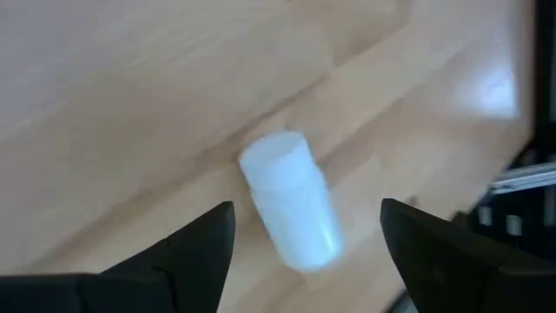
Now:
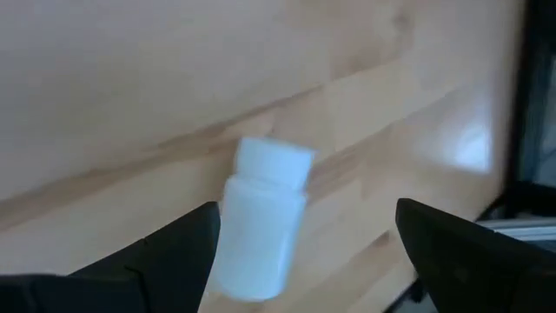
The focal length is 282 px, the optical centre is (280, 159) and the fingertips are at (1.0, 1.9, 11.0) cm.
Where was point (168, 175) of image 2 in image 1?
[204, 183]
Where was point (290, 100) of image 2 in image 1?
[300, 95]
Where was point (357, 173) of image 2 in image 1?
[375, 146]
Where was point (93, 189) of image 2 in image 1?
[147, 207]
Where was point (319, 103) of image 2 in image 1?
[326, 91]
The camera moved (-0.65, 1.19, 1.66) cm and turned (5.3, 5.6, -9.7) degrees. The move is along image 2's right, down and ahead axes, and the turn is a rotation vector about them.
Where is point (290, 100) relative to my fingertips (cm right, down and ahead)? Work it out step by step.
Match in image 1: (300, 95)
Lens distortion: small
Without the rotation = (300, 95) rotated by (-5.3, -5.6, 9.7) degrees = (281, 124)
Disparity in y = 124 − 100 = 24 px
Pixels from centre = 124 − 159 = -35 px
Depth = (focal length × move down − pixels from centre × move ahead) ÷ disparity = (282 × 1.19 − (-35) × 1.66) ÷ 24 = (335.58 − (-58.1)) ÷ 24 = 393.68 ÷ 24 = 16.4 cm
Right of the camera = (x − centre x) × depth ÷ focal length = (290 − 280) × 16.4 ÷ 282 = 0.6 cm
Down from the camera = (y − centre y) × depth ÷ focal length = (100 − 159) × 16.4 ÷ 282 = -3.4 cm
Offset = (right, down, depth) − fingertips = (0.6, -3.4, 16.4) − (1.0, 1.9, 11.0) = (-0.4, -5.3, 5.4) cm
If I closed now, would that point be between the fingertips? no
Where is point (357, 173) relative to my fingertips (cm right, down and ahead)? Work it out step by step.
Match in image 1: (375, 146)
Lens distortion: small
Without the rotation = (375, 146) rotated by (-5.3, -5.6, 9.7) degrees = (344, 186)
Disparity in x = 344 − 357 = -13 px
Pixels from centre = 344 − 280 = 64 px
Depth = (focal length × move right − pixels from centre × move ahead) ÷ disparity = (282 × (-0.65) − 64 × 1.66) ÷ (-13) = (-183.3 − 106.24) ÷ (-13) = -289.54 ÷ (-13) = 22.3 cm
Right of the camera = (x − centre x) × depth ÷ focal length = (357 − 280) × 22.3 ÷ 282 = 6.1 cm
Down from the camera = (y − centre y) × depth ÷ focal length = (173 − 159) × 22.3 ÷ 282 = 1.1 cm
Offset = (right, down, depth) − fingertips = (6.1, 1.1, 22.3) − (1.0, 1.9, 11.0) = (5.1, -0.8, 11.3) cm
If I closed now, would that point be between the fingertips? no
